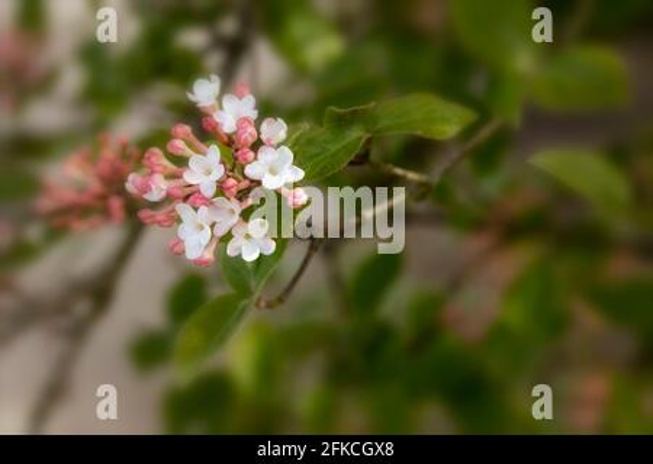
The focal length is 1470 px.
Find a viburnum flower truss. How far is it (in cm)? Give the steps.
Position in the image: (218, 177)
Edges: (187, 258), (248, 89)
Size in the image = sqrt((248 - 187)^2 + (258 - 89)^2) = 180 px
Actual size: about 3.7 cm
Distance from the camera = focal length * actual size / size in the image = 1470 * 3.7 / 180 = 30.2 cm
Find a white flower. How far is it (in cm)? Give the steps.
Position in the image: (274, 167)
Edges: (245, 166), (302, 171)
Size in the image = sqrt((302 - 245)^2 + (171 - 166)^2) = 57 px
Actual size: about 1.1 cm
Distance from the camera = focal length * actual size / size in the image = 1470 * 1.1 / 57 = 28.4 cm
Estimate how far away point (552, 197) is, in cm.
56.3
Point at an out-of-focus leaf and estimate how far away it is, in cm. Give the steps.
Position in the image: (527, 319)
Edges: (505, 370), (550, 266)
Size in the image = sqrt((550 - 505)^2 + (370 - 266)^2) = 113 px
Actual size: about 3.8 cm
Distance from the camera = focal length * actual size / size in the image = 1470 * 3.8 / 113 = 49.4 cm
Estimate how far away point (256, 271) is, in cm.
30.9
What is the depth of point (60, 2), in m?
0.658
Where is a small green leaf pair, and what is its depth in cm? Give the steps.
Position in the image: (373, 123)
Edges: (293, 151), (470, 110)
Size in the image = sqrt((470 - 293)^2 + (151 - 110)^2) = 182 px
Actual size: about 3.9 cm
Distance from the camera = focal length * actual size / size in the image = 1470 * 3.9 / 182 = 31.5 cm
